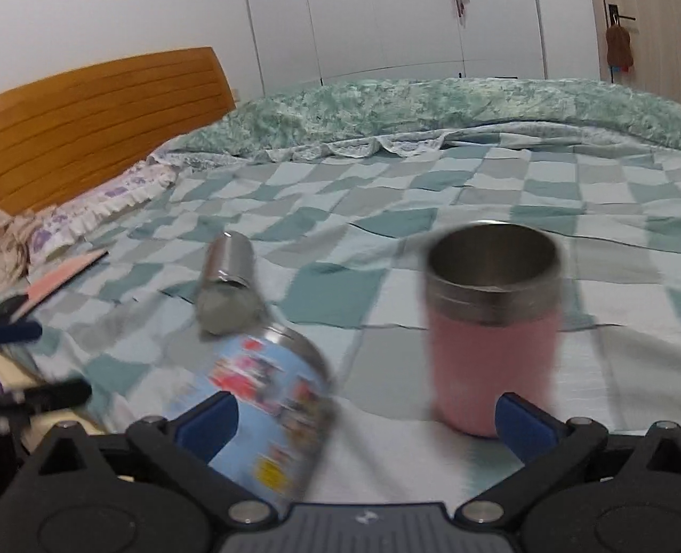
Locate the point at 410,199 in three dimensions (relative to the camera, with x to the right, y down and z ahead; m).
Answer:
(0.113, -0.125, 0.630)

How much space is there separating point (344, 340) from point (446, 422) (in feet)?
0.43

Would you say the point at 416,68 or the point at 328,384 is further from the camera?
the point at 416,68

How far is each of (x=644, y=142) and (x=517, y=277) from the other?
867mm

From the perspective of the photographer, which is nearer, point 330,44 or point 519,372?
point 519,372

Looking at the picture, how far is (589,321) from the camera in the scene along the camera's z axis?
289 millimetres

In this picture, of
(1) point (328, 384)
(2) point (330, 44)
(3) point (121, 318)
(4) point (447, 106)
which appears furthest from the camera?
(2) point (330, 44)

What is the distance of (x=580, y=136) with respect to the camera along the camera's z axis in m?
0.78

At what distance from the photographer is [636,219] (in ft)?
1.36

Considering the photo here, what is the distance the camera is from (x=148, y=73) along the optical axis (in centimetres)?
154.6

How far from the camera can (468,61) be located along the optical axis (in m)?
1.85

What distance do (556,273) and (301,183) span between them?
0.78 metres

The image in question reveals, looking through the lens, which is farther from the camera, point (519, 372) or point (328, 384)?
point (328, 384)

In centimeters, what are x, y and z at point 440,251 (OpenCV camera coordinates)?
(5.8, -1.5, 22.4)

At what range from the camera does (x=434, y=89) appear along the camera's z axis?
41.03 inches

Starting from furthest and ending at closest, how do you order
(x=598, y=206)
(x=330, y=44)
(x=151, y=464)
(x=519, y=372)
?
(x=330, y=44) > (x=598, y=206) > (x=519, y=372) > (x=151, y=464)

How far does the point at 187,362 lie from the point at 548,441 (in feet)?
1.08

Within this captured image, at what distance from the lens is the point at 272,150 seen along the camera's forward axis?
1.18 meters

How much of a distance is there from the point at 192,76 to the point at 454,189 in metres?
1.76

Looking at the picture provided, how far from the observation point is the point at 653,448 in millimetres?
60

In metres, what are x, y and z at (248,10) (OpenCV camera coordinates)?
(-0.643, -1.785, 2.179)

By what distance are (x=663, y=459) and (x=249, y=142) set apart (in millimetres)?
1354

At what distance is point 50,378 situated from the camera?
351mm
